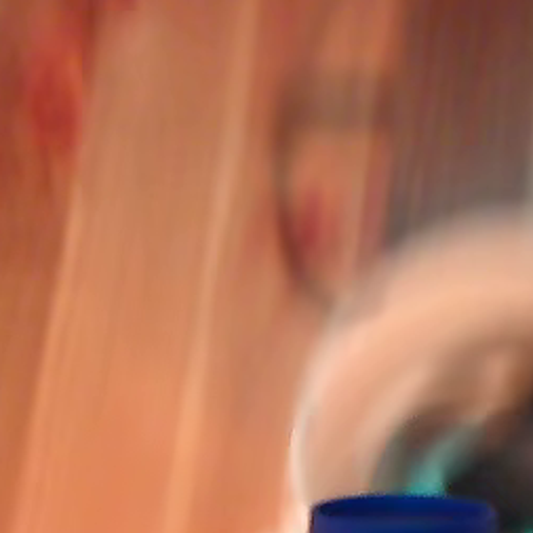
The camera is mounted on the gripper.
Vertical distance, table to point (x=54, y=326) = 0.0 inches
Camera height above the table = 10.0 inches
